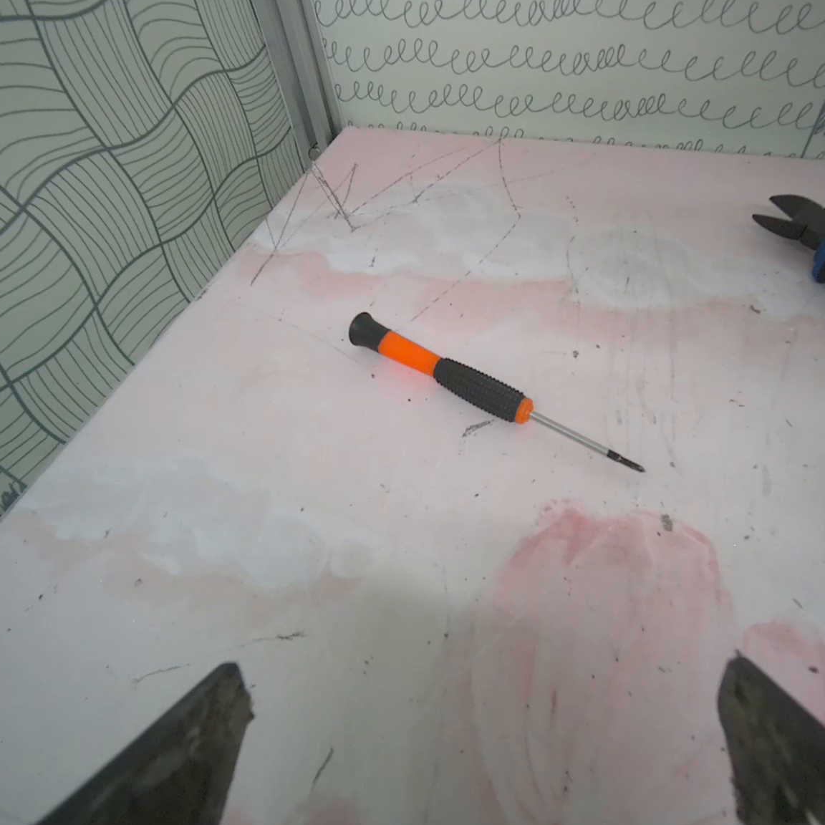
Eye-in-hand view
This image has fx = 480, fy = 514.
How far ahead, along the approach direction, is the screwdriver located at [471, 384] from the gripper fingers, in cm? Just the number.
12.8

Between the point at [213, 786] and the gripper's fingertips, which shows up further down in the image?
the point at [213, 786]

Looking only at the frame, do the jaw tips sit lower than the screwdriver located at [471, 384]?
yes

